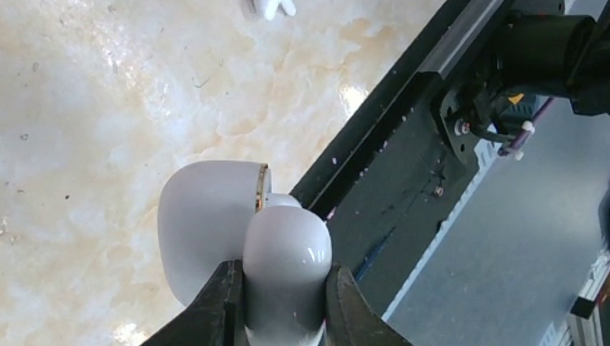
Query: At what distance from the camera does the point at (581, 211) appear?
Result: 70.4 centimeters
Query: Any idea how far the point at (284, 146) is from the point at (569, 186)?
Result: 46.2 centimeters
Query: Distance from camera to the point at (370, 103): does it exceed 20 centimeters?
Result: Yes
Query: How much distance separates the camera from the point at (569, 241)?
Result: 69.7 centimeters
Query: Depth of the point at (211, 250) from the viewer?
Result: 14.2 centimeters
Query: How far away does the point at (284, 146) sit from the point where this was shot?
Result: 32.3 centimeters
